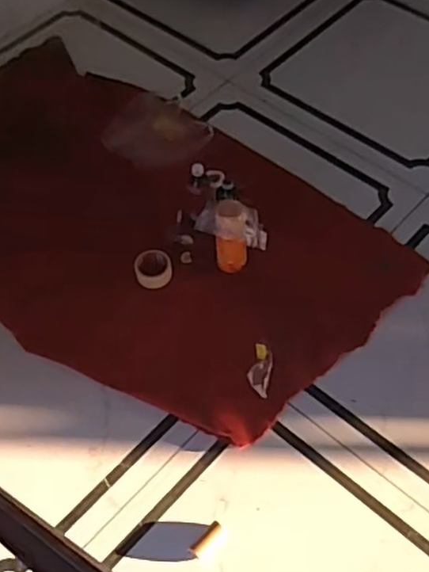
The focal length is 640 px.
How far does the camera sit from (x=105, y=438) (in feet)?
4.984

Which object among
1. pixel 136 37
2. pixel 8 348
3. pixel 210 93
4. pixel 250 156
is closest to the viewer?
pixel 8 348

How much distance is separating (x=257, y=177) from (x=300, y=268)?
1.073 feet

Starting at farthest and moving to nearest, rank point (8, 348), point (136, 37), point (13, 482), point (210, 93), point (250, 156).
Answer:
1. point (136, 37)
2. point (210, 93)
3. point (250, 156)
4. point (8, 348)
5. point (13, 482)

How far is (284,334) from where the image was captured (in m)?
1.623

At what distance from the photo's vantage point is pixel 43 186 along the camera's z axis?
6.523 feet

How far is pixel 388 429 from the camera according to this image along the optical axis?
4.990ft

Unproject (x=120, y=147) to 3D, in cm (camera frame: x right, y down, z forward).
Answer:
(-29.5, -43.2, 205.2)

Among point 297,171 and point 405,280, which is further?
point 297,171

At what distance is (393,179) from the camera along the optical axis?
6.277 ft

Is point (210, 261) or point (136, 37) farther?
point (136, 37)

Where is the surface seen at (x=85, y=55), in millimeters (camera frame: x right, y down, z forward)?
(-461, -815, 2352)

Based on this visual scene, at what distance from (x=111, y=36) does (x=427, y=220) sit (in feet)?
4.405

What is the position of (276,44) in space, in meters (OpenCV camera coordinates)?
(0.227, -0.876, 2.413)

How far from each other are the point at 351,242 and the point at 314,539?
0.767m

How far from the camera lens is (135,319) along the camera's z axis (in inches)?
66.32

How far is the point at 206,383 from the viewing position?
1.567 meters

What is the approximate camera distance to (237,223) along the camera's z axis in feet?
5.314

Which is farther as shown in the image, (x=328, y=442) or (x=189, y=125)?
(x=189, y=125)

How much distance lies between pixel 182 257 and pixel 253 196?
10.52 inches

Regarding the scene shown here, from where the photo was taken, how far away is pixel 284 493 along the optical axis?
1.433m

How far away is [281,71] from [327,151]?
2.547ft

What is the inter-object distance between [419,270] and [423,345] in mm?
223
